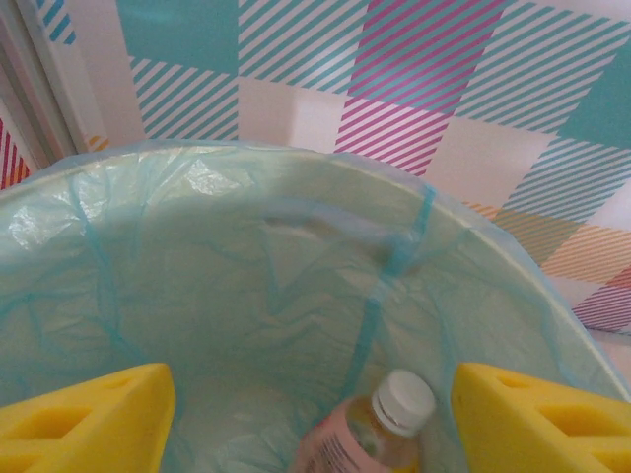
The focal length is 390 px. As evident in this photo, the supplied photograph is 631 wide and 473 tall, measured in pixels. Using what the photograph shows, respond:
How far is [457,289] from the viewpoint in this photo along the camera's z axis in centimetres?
17.5

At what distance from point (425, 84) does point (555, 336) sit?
0.708ft

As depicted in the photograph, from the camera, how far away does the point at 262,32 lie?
278mm

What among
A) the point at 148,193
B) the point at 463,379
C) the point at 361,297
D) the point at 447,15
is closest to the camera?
the point at 463,379

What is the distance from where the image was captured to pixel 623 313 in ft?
1.626

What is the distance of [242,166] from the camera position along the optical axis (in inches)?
7.05

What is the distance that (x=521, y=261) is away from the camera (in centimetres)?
15.6

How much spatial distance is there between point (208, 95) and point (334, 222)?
19.2 centimetres

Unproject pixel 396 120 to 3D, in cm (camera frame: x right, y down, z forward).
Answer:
(7.2, -9.7, 32.1)

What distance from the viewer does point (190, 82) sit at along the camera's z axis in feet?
1.028

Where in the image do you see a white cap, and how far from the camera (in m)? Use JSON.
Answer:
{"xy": [406, 398], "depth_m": 0.198}

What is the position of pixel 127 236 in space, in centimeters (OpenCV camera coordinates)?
(-8.5, -0.1, 18.0)

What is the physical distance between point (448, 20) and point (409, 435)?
259 mm

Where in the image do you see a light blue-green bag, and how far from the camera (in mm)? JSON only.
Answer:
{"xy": [247, 296], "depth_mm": 235}

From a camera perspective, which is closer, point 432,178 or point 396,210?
point 396,210

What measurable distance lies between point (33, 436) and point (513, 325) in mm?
160

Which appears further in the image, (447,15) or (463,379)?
(447,15)

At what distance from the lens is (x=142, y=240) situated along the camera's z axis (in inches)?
7.32

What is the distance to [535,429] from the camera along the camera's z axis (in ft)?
0.200
